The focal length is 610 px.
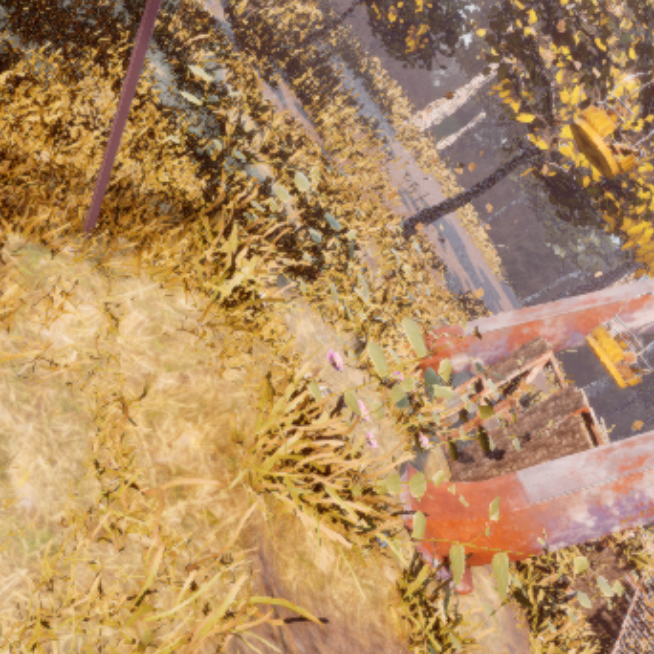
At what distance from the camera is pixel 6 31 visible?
9841mm

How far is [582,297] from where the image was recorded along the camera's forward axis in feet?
63.2

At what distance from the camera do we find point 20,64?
33.3 feet

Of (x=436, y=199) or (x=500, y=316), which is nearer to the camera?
(x=500, y=316)

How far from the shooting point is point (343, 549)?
357 inches

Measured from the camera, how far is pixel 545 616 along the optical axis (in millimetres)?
14017

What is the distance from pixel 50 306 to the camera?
22.1 feet

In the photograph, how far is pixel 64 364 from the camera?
6641 millimetres

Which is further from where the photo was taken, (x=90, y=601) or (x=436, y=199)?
(x=436, y=199)

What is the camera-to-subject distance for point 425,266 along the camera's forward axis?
30743 mm

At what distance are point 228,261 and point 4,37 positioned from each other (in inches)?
212

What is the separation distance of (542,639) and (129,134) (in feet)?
43.4

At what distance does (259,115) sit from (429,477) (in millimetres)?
12067

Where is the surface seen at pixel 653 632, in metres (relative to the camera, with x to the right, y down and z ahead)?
(8.22, 7.62, 15.23)

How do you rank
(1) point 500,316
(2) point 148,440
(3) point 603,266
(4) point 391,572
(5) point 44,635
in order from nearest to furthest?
(5) point 44,635 → (2) point 148,440 → (4) point 391,572 → (1) point 500,316 → (3) point 603,266

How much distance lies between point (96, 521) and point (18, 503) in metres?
0.76

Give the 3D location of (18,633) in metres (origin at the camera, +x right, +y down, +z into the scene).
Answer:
(-2.06, 2.05, 4.39)

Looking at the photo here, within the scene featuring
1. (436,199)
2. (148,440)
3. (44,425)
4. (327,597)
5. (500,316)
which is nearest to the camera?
(44,425)

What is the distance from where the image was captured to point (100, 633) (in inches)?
178

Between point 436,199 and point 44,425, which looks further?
point 436,199

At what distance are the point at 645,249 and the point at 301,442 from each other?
69.6 ft

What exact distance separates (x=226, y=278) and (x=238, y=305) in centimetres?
59

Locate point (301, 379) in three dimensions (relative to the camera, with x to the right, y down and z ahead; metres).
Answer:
(-0.35, 0.75, 9.06)
